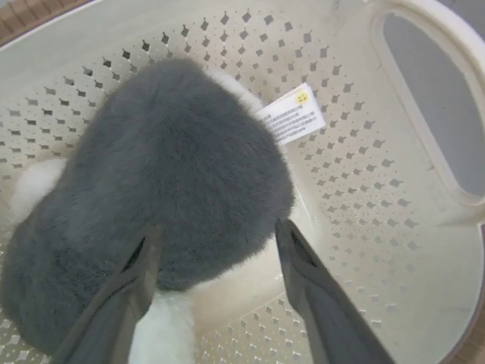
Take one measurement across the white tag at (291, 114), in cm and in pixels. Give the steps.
Actual span ≈ 2.9 cm
Edge pixels: (281, 97), (305, 135)
Apparent span = √((305 - 281)² + (135 - 97)²) = 45 px
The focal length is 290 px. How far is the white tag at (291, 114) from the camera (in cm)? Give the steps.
Depth = focal length × actual span / apparent span = 290 × 2.9 / 45 = 18.7 cm
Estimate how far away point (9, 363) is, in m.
0.18
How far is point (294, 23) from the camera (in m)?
0.18
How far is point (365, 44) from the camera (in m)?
0.16
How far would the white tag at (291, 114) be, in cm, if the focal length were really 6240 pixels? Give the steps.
Depth = focal length × actual span / apparent span = 6240 × 2.9 / 45 = 402.1 cm
